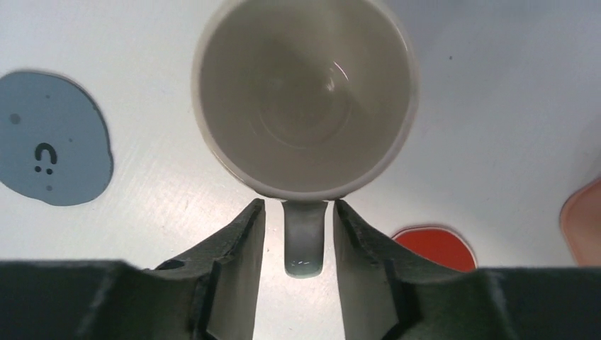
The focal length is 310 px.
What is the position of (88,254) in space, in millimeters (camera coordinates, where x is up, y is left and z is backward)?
(-59, 151, -212)

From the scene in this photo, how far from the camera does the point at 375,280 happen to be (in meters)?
0.07

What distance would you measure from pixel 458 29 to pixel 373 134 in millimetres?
111

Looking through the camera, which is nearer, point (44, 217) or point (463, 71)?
point (463, 71)

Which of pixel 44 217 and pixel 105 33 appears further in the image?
pixel 44 217

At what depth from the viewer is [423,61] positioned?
18.6 centimetres

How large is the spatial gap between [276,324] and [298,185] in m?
0.15

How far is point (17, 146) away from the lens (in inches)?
7.77

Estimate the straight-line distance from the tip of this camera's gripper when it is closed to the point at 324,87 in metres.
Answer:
0.07

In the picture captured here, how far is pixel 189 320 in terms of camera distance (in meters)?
0.05

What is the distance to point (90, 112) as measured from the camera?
7.58 inches

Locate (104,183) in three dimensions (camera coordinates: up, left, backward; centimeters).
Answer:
(-0.9, 13.2, -20.1)

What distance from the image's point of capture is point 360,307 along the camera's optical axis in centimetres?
8.2

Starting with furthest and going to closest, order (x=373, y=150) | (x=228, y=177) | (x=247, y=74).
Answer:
(x=228, y=177), (x=247, y=74), (x=373, y=150)

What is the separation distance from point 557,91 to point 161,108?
0.815ft

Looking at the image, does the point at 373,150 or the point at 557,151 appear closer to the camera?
the point at 373,150

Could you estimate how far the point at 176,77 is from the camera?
0.19 metres

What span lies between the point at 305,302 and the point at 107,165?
0.538ft

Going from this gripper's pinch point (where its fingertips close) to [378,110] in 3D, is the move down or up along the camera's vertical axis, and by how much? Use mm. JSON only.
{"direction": "up", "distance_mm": 42}

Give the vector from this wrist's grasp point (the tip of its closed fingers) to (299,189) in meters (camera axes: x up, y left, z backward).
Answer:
(0.010, 0.000, 0.036)

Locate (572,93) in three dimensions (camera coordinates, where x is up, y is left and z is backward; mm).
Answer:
(48, -168, -188)

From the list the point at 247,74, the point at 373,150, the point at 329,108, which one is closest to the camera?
the point at 373,150

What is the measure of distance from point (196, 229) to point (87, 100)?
4.21 inches

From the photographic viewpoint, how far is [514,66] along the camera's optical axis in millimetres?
186

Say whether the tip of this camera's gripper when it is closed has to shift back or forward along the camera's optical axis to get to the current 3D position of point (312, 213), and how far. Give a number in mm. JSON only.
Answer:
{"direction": "back", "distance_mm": 28}

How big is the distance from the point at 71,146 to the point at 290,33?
16.3 centimetres

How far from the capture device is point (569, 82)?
7.36 inches
